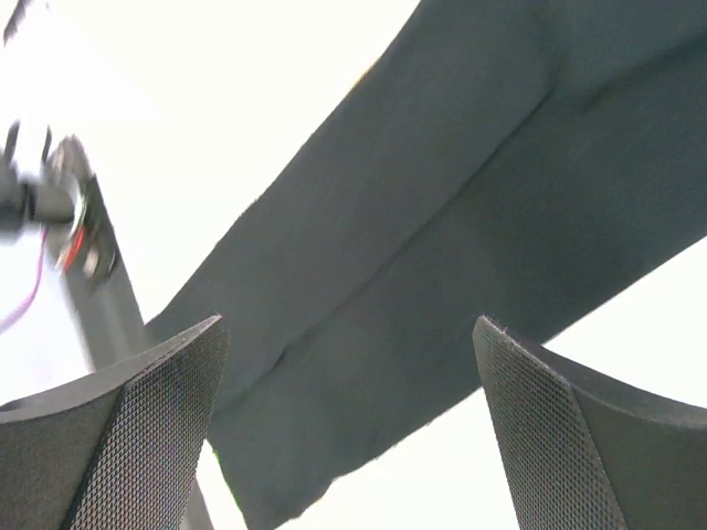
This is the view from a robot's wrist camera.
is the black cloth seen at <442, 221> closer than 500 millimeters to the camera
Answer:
yes
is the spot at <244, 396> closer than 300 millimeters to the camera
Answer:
no
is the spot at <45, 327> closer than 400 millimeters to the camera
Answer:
no
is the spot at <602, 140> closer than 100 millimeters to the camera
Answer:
no
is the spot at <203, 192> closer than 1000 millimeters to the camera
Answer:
yes
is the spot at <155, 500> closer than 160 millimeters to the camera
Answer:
yes
